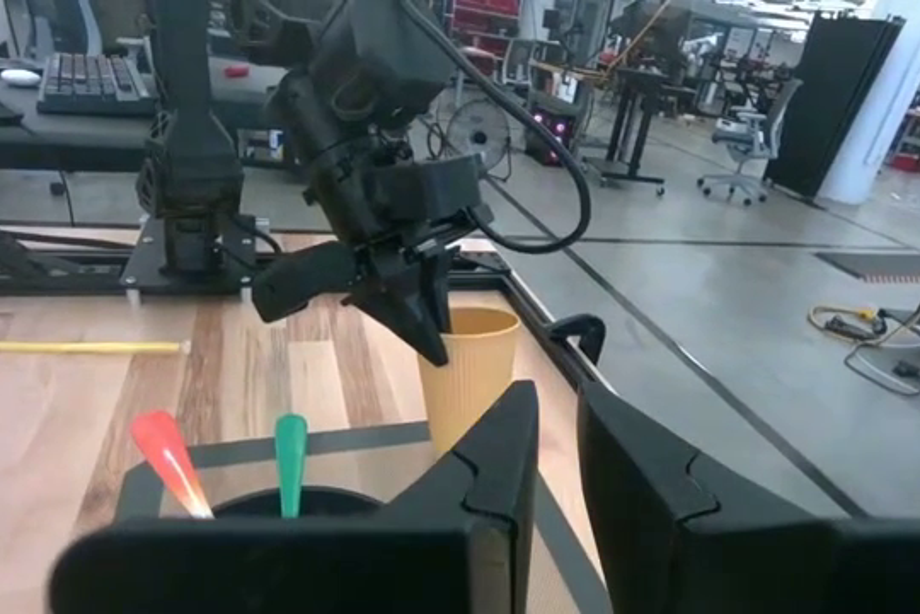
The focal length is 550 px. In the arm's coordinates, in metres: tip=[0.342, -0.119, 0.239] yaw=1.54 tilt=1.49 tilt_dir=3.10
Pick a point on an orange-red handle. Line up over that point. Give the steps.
Orange-red handle: pixel (167, 457)
Spot straight below the gripper: below the image
Offset right in the image ≈ -0.155 m
Offset up in the image ≈ 0.122 m
Image right, in the arm's axes = (cos(yaw), sin(yaw)) = (cos(1.54), sin(1.54)) = (0.031, 1.000)
Image up, in the arm's axes = (-sin(yaw), cos(yaw)) = (-1.000, 0.031)
Move = offset right × image right + offset up × image up = -0.155 × (0.031, 1.000) + 0.122 × (-1.000, 0.031) = (-0.127, -0.151) m
New position = tip + move = (0.342, -0.119) + (-0.127, -0.151) = (0.215, -0.270) m
Length of the move = √((-0.127)² + (-0.151)²) = 0.197 m
Lined up before moving (within 0.02 m)? 0.197 ≥ 0.02, so no
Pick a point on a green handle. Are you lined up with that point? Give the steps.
Green handle: pixel (290, 444)
Spot straight below the gripper: below the image
Offset right in the image ≈ -0.104 m
Offset up in the image ≈ 0.148 m
Image right, in the arm's axes = (cos(yaw), sin(yaw)) = (cos(1.54), sin(1.54)) = (0.031, 1.000)
Image up, in the arm's axes = (-sin(yaw), cos(yaw)) = (-1.000, 0.031)
Move = offset right × image right + offset up × image up = -0.104 × (0.031, 1.000) + 0.148 × (-1.000, 0.031) = (-0.151, -0.099) m
New position = tip + move = (0.342, -0.119) + (-0.151, -0.099) = (0.191, -0.218) m
Length of the move = √((-0.151)² + (-0.099)²) = 0.181 m
Lined up (within 0.02 m)? 0.181 ≥ 0.02, so no
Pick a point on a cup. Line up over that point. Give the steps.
Cup: pixel (472, 367)
Spot straight below the gripper: below the image
Offset right in the image ≈ -0.010 m
Offset up in the image ≈ 0.233 m
Image right, in the arm's axes = (cos(yaw), sin(yaw)) = (cos(1.54), sin(1.54)) = (0.031, 1.000)
Image up, in the arm's axes = (-sin(yaw), cos(yaw)) = (-1.000, 0.031)
Move = offset right × image right + offset up × image up = -0.010 × (0.031, 1.000) + 0.233 × (-1.000, 0.031) = (-0.233, -0.003) m
New position = tip + move = (0.342, -0.119) + (-0.233, -0.003) = (0.109, -0.122) m
Length of the move = √((-0.233)² + (-0.003)²) = 0.233 m
Lined up before moving (within 0.02 m)? 0.233 ≥ 0.02, so no
